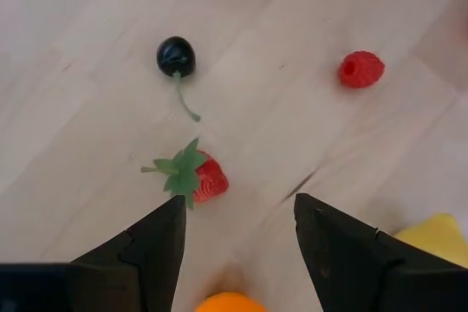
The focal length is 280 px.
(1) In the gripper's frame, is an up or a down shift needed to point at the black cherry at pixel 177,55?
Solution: It's up.
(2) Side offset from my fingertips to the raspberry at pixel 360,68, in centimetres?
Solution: 8 centimetres right, approximately.
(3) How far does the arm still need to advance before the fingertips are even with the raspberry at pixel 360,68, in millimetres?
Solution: That'd be 86 millimetres.
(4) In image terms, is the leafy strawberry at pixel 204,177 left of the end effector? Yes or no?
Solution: Yes.
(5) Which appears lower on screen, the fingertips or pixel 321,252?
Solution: In the image, pixel 321,252 appears lower than the fingertips.
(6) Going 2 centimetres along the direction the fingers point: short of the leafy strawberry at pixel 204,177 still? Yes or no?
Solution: Yes.
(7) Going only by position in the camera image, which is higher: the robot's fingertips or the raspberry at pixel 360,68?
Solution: The raspberry at pixel 360,68 is higher in the camera image.
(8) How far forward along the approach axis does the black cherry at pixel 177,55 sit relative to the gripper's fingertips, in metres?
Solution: The black cherry at pixel 177,55 is 0.08 metres ahead.
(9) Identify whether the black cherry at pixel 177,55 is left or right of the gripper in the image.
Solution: The answer is left.
